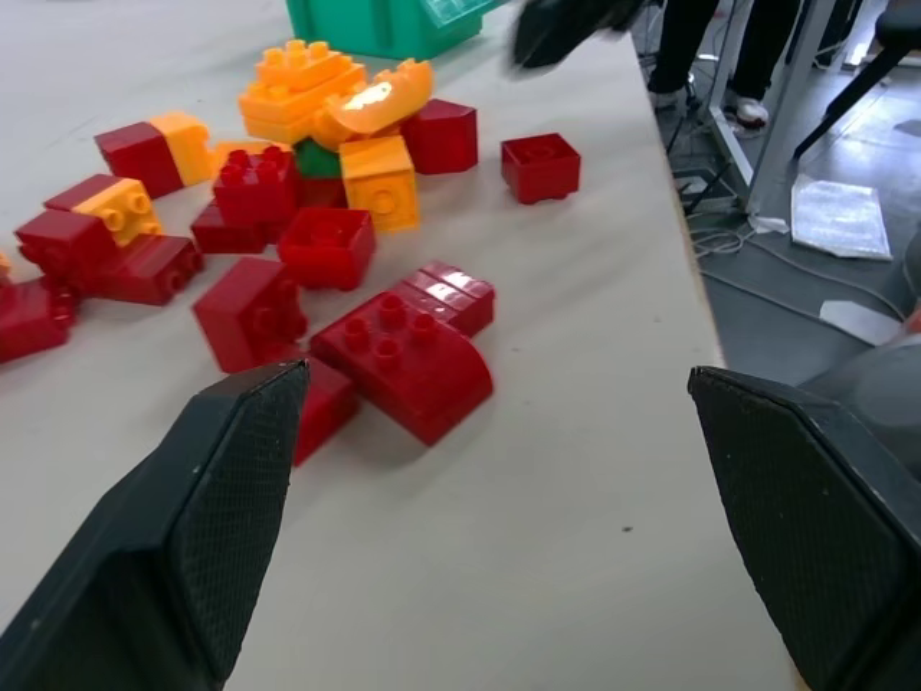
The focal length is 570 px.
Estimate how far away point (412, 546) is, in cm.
15.5
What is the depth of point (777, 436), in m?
0.076
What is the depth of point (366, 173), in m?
0.244
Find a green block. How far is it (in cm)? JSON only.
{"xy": [397, 29], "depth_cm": 43.7}
